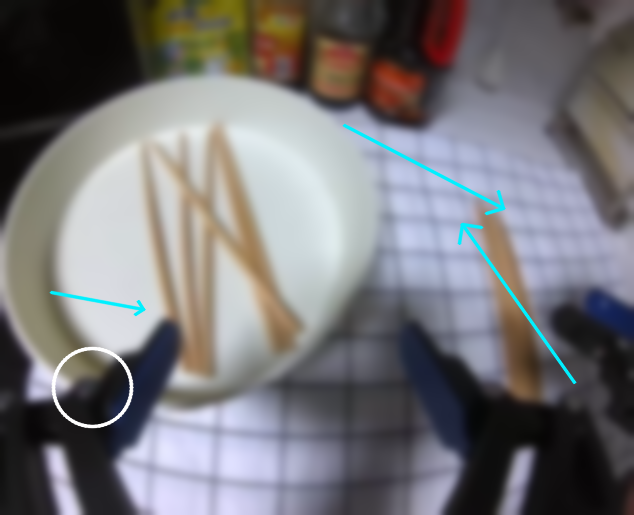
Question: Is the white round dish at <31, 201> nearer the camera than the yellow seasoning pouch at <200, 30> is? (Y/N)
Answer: Y

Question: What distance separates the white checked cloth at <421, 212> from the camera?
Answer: 310 millimetres

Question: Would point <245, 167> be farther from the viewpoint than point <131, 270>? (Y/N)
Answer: Y

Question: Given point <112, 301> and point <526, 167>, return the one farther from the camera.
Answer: Point <526, 167>

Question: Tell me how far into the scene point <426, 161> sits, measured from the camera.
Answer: 335 millimetres

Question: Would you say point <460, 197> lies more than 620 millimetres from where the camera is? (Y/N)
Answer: N

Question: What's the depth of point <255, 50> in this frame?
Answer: 314 millimetres

